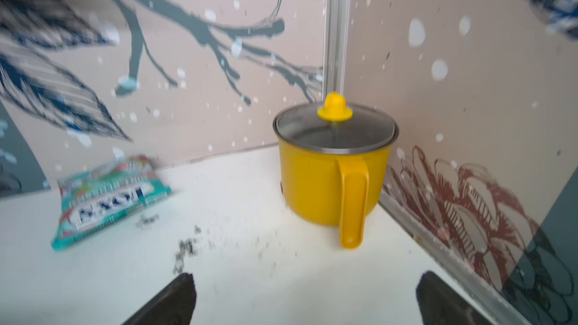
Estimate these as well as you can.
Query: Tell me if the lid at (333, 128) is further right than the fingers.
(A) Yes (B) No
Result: (A)
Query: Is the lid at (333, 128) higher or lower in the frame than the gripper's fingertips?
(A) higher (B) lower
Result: (A)
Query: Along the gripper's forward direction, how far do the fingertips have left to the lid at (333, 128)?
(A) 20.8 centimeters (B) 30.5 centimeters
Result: (A)
